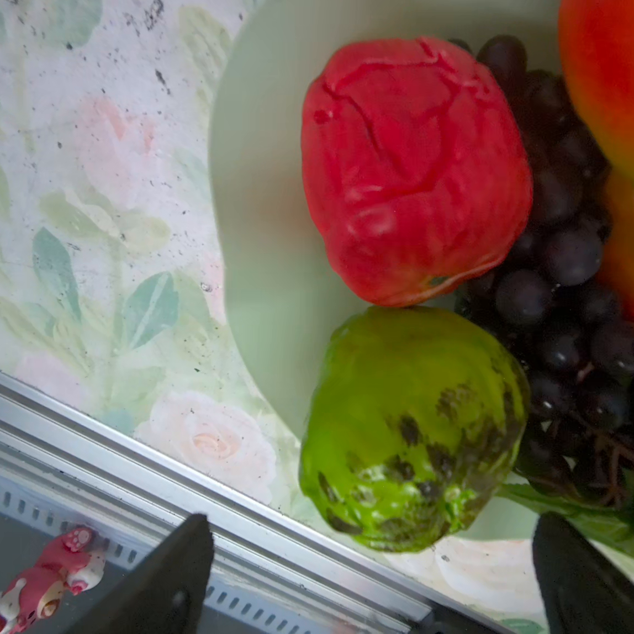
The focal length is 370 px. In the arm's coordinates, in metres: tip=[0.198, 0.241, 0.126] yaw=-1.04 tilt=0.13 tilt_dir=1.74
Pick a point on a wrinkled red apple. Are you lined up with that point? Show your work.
Wrinkled red apple: pixel (410, 166)
Where the gripper would land: (369, 530)
Gap right in the image ~ 0.007 m
Gap up in the image ~ 0.081 m
Image right, in the arm's axes = (cos(yaw), sin(yaw)) = (cos(-1.04), sin(-1.04)) = (0.506, -0.862)
Image up, in the arm's axes = (-sin(yaw), cos(yaw)) = (0.862, 0.506)
Move = gap right * image right + gap up * image up = 0.007 * (0.506, -0.862) + 0.081 * (0.862, 0.506) = (0.073, 0.035) m
Goal = tip + move = (0.198, 0.241) + (0.073, 0.035) = (0.271, 0.276) m
Length of the move = sqrt(0.073**2 + 0.035**2) = 0.081 m
Lined up (within 0.02 m)? 0.081 >= 0.02, so no
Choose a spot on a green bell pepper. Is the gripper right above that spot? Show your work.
Green bell pepper: pixel (410, 429)
Where the gripper would land: (369, 530)
Gap right in the image ~ 0.009 m
Gap up in the image ~ 0.026 m
Image right, in the arm's axes = (cos(yaw), sin(yaw)) = (cos(-1.04), sin(-1.04)) = (0.506, -0.862)
Image up, in the arm's axes = (-sin(yaw), cos(yaw)) = (0.862, 0.506)
Move = gap right * image right + gap up * image up = 0.009 * (0.506, -0.862) + 0.026 * (0.862, 0.506) = (0.027, 0.005) m
Goal = tip + move = (0.198, 0.241) + (0.027, 0.005) = (0.225, 0.246) m
Length of the move = sqrt(0.027**2 + 0.005**2) = 0.027 m
Lined up (within 0.02 m)? 0.027 >= 0.02, so no
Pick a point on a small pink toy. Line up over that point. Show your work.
Small pink toy: pixel (42, 580)
Where the gripper would land: (369, 530)
Gap right in the image ~ -0.231 m
Gap up in the image ~ -0.164 m
Image right, in the arm's axes = (cos(yaw), sin(yaw)) = (cos(-1.04), sin(-1.04)) = (0.506, -0.862)
Image up, in the arm's axes = (-sin(yaw), cos(yaw)) = (0.862, 0.506)
Move = gap right * image right + gap up * image up = -0.231 * (0.506, -0.862) + (-0.164) * (0.862, 0.506) = (-0.258, 0.116) m
Goal = tip + move = (0.198, 0.241) + (-0.258, 0.116) = (-0.060, 0.357) m
Length of the move = sqrt((-0.258)**2 + 0.116**2) = 0.283 m
Already lined up (within 0.02 m)? 0.283 >= 0.02, so no
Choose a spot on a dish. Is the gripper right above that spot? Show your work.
Dish: pixel (265, 229)
Where the gripper would land: (369, 530)
Gap right in the image ~ -0.042 m
Gap up in the image ~ 0.061 m
Image right, in the arm's axes = (cos(yaw), sin(yaw)) = (cos(-1.04), sin(-1.04)) = (0.506, -0.862)
Image up, in the arm's axes = (-sin(yaw), cos(yaw)) = (0.862, 0.506)
Move = gap right * image right + gap up * image up = -0.042 * (0.506, -0.862) + 0.061 * (0.862, 0.506) = (0.031, 0.067) m
Goal = tip + move = (0.198, 0.241) + (0.031, 0.067) = (0.229, 0.308) m
Length of the move = sqrt(0.031**2 + 0.067**2) = 0.074 m
Lined up (within 0.02 m)? 0.074 >= 0.02, so no
